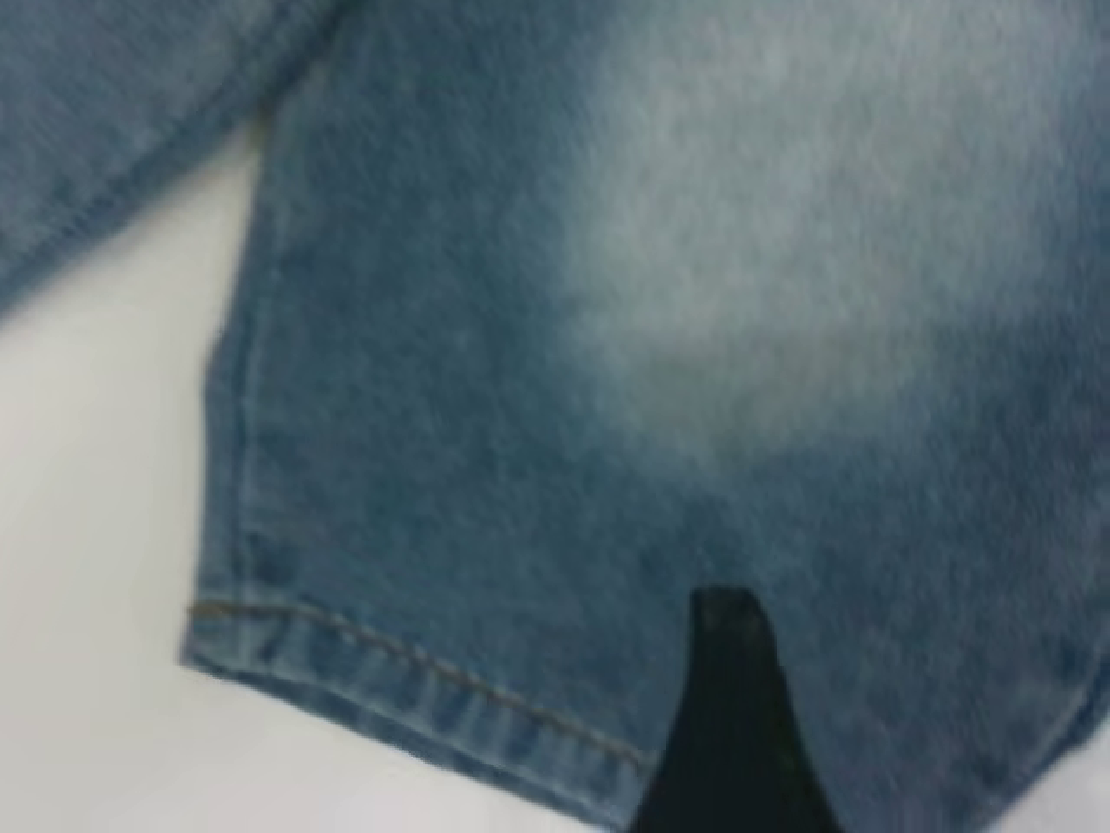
Grasp planning: width of the stitched hem at x=344, y=672? Roughly is fine. Reply in plain English.
Answer:
That'd be about 2 cm.
Estimate the actual length of the stitched hem at x=344, y=672. Roughly is fine. Reply in plain English.
Answer:
It measures roughly 11 cm.
Can you tell how far the stitched hem at x=344, y=672 is from the camera? Roughly is fine. Reply in plain English.
Answer:
Its depth is about 25 cm.
